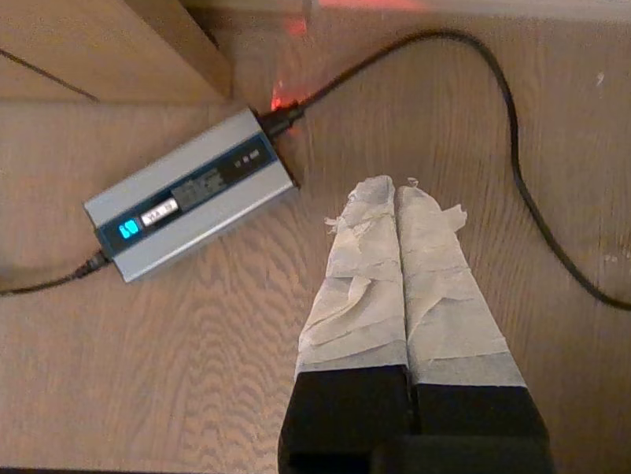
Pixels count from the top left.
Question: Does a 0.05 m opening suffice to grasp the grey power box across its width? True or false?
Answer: false

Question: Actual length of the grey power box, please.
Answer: 0.225 m

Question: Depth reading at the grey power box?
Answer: 0.587 m

